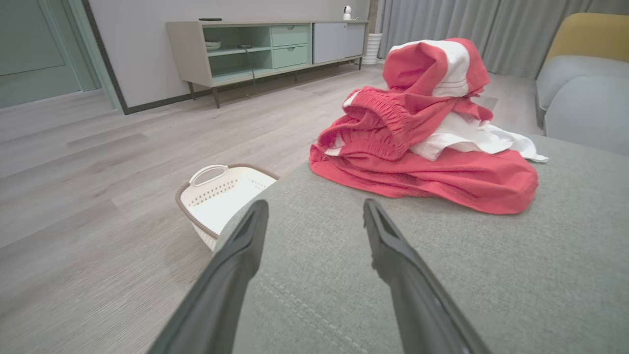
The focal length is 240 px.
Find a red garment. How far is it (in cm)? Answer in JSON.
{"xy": [363, 158], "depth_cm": 27.9}
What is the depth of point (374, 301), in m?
0.172
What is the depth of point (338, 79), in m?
2.390
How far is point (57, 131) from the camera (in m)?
1.336
